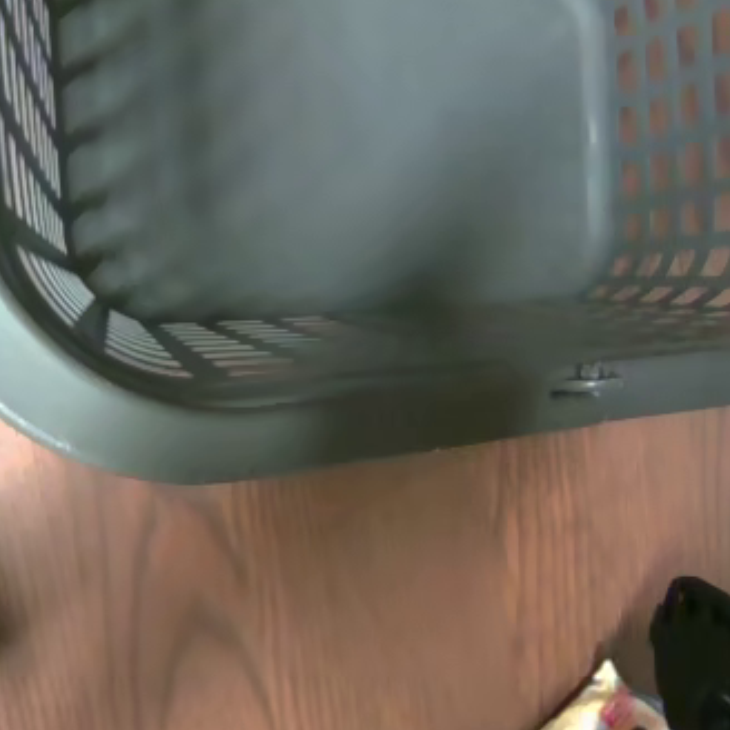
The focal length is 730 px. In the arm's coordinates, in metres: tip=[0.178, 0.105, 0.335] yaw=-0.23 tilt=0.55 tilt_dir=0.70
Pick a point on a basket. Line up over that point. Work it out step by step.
Basket: at (321, 212)
Going straight down, the gripper lands at: (173, 496)
Error right in the image ≈ 0.130 m
Error up in the image ≈ 0.119 m
Image right, in the arm's axes = (cos(yaw), sin(yaw)) = (cos(-0.23), sin(-0.23)) = (0.974, -0.228)
Image up, in the arm's axes = (-sin(yaw), cos(yaw)) = (0.228, 0.974)
Move = error right × image right + error up × image up = 0.130 × (0.974, -0.228) + 0.119 × (0.228, 0.974) = (0.154, 0.086) m
New position = tip + move = (0.178, 0.105) + (0.154, 0.086) = (0.332, 0.191) m
Distance to move = √(0.154² + 0.086²) = 0.176 m
Lined up already (within 0.02 m)? 0.176 ≥ 0.02, so no
